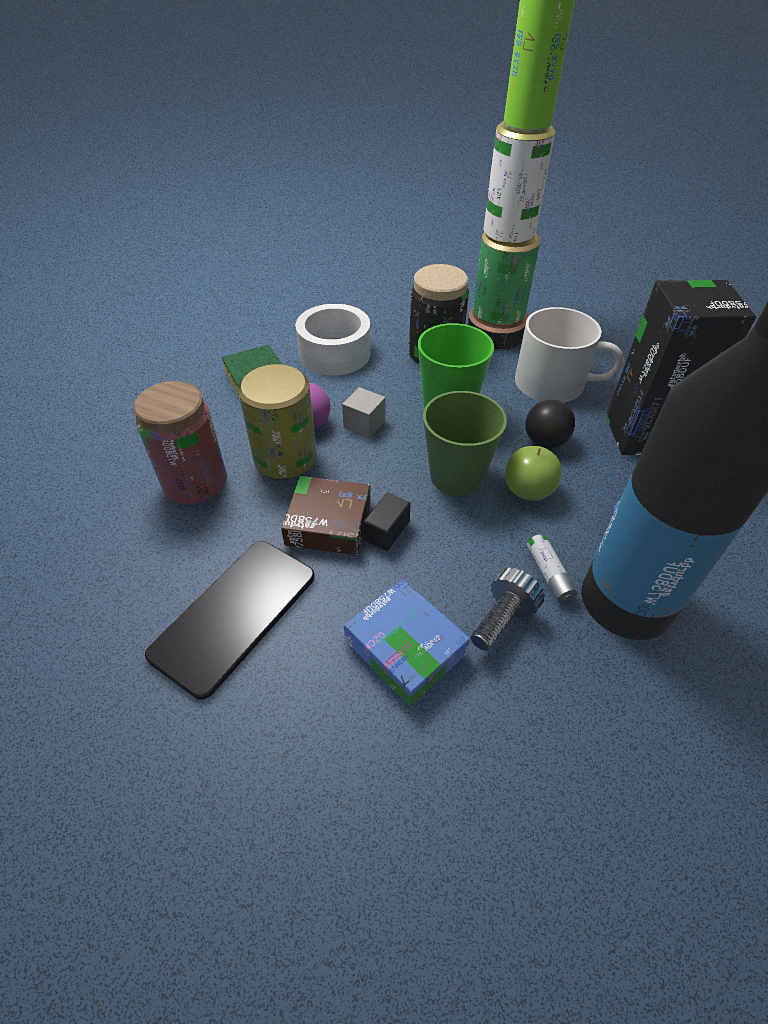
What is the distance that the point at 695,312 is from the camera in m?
0.579

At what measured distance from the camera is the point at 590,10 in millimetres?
2326

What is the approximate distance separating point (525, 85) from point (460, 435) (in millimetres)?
368

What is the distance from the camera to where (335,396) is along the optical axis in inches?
30.83

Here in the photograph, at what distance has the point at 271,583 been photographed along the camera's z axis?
583 millimetres

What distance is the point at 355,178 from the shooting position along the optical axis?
1.250 metres

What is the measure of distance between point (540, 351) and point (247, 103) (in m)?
1.328

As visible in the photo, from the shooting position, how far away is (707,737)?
0.495 m

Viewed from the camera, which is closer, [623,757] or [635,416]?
[623,757]

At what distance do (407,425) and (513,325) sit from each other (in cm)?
22.8

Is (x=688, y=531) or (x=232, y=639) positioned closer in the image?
(x=688, y=531)

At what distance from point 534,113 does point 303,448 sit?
436 millimetres

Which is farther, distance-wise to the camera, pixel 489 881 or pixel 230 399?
pixel 230 399

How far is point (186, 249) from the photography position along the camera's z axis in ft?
3.428

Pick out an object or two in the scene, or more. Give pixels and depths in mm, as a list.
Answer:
- can (517, 184): 693 mm
- battery (552, 568): 581 mm

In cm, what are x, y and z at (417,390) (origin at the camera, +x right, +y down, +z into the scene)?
(4.4, -16.0, 79.2)

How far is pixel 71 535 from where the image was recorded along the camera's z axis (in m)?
0.631

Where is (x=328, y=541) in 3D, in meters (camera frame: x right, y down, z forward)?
(-0.056, 0.030, 0.605)
